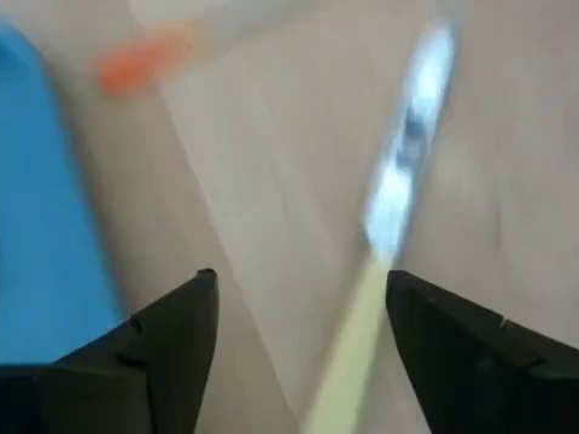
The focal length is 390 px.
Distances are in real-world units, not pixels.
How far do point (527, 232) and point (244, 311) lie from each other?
0.11 metres

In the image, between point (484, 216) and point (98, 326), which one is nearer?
point (484, 216)

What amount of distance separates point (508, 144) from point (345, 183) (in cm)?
6.2

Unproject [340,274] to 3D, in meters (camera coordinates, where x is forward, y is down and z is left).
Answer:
(0.158, 0.023, -0.020)

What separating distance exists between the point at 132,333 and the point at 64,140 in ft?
0.50

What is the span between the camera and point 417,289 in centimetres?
9.1

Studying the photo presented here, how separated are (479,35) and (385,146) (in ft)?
0.18

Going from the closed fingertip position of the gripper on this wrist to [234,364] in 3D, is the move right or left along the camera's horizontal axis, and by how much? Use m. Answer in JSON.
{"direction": "left", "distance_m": 0.026}

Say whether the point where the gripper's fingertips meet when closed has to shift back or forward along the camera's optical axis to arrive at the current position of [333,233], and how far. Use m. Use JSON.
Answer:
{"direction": "forward", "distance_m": 0.051}

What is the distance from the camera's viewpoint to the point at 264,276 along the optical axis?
0.17 meters

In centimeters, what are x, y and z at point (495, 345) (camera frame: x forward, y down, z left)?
(6.6, 2.1, -3.4)

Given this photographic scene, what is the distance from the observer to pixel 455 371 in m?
0.07

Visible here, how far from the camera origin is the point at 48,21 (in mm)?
208

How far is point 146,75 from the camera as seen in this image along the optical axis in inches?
7.45

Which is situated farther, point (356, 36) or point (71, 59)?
point (71, 59)

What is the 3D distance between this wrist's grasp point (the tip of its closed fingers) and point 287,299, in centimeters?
5.4

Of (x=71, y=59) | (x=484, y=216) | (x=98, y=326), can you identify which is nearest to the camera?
(x=484, y=216)

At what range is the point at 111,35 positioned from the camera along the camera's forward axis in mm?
198

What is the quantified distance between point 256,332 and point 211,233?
0.155ft

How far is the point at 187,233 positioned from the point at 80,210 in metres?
0.05

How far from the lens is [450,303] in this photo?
0.08 m

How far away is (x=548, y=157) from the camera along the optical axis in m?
0.15

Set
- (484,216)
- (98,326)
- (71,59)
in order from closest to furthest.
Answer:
(484,216) < (98,326) < (71,59)

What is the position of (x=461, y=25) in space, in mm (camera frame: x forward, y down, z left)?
(160, -77, -69)

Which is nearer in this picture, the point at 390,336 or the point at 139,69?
the point at 390,336

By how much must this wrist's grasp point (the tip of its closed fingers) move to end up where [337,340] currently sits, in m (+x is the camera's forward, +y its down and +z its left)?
(0.046, 0.030, -0.016)

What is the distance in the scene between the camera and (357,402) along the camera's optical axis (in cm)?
15.1
